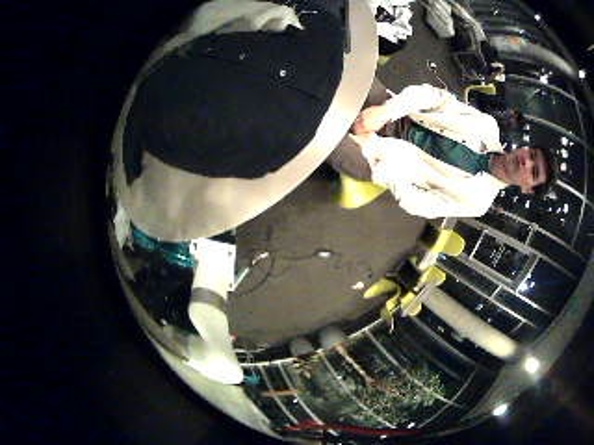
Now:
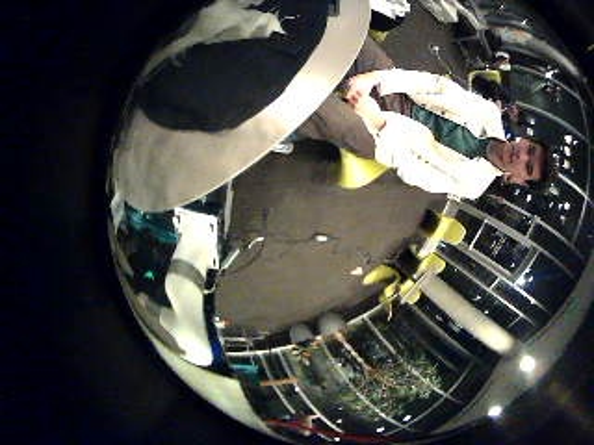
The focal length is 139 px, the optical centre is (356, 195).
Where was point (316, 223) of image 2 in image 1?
[318, 240]
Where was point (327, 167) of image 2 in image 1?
[328, 187]
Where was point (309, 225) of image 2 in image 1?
[311, 242]
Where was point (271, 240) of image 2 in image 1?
[276, 257]
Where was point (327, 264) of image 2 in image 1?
[329, 279]
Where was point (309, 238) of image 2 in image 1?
[311, 254]
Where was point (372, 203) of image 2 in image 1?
[373, 219]
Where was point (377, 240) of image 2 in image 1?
[378, 254]
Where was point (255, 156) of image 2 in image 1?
[281, 194]
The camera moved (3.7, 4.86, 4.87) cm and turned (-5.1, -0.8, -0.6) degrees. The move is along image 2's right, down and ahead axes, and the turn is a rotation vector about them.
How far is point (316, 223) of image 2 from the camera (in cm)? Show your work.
Same point in image 1: (318, 240)
Lens distortion: small
With the camera's turn undone = (318, 240) rotated by (5.1, 0.8, 0.6) degrees = (321, 226)
Shift in x = 321 - 316 = 5 px, too small to triangulate
Estimated depth: about 125.6 cm
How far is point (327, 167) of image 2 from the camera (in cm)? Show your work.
Same point in image 1: (328, 187)
Lens distortion: small
With the camera's turn undone = (328, 187) rotated by (5.1, 0.8, 0.6) degrees = (330, 174)
Shift in y = 174 - 167 = 7 px, too small to triangulate
Estimated depth: about 111.4 cm
